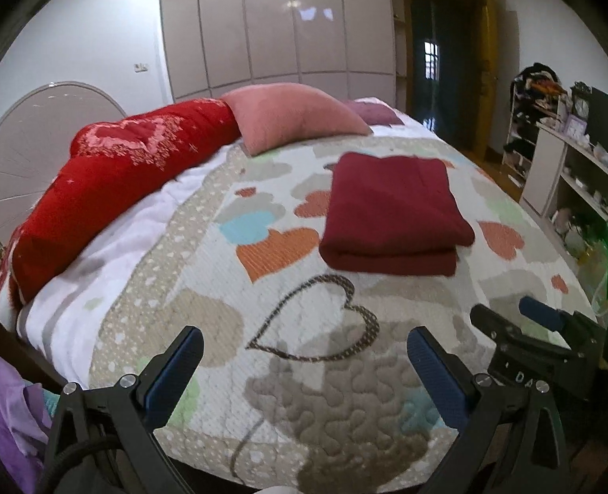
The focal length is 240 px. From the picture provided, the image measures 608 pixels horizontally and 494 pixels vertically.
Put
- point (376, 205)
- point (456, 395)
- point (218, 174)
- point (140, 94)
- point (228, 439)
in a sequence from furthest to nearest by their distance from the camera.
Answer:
point (140, 94) → point (218, 174) → point (376, 205) → point (228, 439) → point (456, 395)

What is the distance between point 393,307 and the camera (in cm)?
23.0

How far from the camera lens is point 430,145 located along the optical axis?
0.625m

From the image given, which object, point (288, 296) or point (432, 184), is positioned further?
point (432, 184)

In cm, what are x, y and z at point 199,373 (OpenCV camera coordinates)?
(-9.8, 11.7, 19.0)

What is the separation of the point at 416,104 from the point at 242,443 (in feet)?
10.929

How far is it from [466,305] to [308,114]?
623 mm

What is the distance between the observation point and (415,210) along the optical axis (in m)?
0.243

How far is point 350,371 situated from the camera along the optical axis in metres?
0.186

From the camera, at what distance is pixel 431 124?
2547 millimetres

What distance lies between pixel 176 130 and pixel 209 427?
690 millimetres

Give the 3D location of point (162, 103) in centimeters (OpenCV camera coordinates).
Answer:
(-132.5, -136.3, 170.8)

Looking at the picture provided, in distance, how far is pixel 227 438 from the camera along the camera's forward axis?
14.9 centimetres

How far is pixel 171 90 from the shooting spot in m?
1.757

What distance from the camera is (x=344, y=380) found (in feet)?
0.593

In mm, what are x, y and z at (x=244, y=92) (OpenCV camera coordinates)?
(-201, -531, 691)

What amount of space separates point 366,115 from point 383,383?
0.935 meters

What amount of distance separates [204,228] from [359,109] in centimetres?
85.3

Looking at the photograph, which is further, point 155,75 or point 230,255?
point 155,75

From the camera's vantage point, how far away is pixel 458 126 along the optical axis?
228.1 cm

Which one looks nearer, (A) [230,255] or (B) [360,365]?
(B) [360,365]

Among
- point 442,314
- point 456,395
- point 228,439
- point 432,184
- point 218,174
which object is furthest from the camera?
point 218,174

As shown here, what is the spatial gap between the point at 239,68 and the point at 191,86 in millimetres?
505
